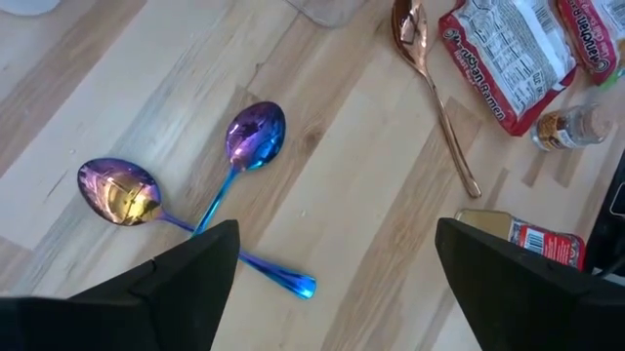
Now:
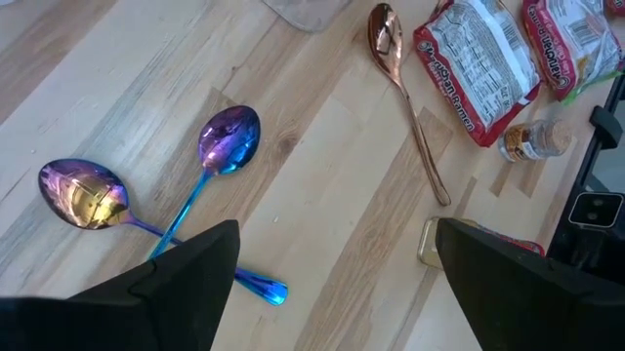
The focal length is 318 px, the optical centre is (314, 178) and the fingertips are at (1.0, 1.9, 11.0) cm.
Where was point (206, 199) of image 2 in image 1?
[235, 194]
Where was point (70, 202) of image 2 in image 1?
[107, 199]
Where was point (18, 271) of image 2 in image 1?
[62, 265]
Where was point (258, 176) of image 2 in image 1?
[284, 171]
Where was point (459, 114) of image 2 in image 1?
[488, 103]
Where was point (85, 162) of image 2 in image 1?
[119, 161]
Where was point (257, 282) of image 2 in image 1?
[285, 275]
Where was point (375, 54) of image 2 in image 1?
[399, 44]
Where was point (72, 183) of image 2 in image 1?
[108, 182]
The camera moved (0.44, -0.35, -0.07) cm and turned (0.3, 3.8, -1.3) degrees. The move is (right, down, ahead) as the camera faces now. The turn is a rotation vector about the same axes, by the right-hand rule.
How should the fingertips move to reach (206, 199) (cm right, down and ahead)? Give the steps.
Match in image 1: (235, 194)
Lens distortion: small
Corrected for the turn = (235, 194) rotated by (-0.3, -3.8, 1.3) degrees = (212, 194)
Shift in x = 212 - 206 = 6 px, too small to triangulate
Depth ~ 25.2 cm
Right of the camera = (x - centre x) * depth / focal length = (206 - 314) * 25.2 / 318 = -8.6 cm
Down from the camera = (y - centre y) * depth / focal length = (199 - 178) * 25.2 / 318 = 1.7 cm
Offset = (right, down, depth) - fingertips = (-8.6, 1.7, 25.2) - (1.0, 1.9, 11.0) = (-9.6, -0.2, 14.2) cm
Between the fingers? no
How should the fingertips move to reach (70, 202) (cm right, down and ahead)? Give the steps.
Match in image 1: (107, 199)
Lens distortion: small
Corrected for the turn = (107, 199) rotated by (-0.3, -3.8, 1.3) degrees = (75, 197)
Shift in x = 75 - 70 = 5 px, too small to triangulate
Depth ~ 21.1 cm
Right of the camera ~ -16.4 cm
Down from the camera ~ 1.6 cm
Offset = (right, down, depth) - fingertips = (-16.4, 1.6, 21.1) - (1.0, 1.9, 11.0) = (-17.4, -0.3, 10.1) cm
Between the fingers? no
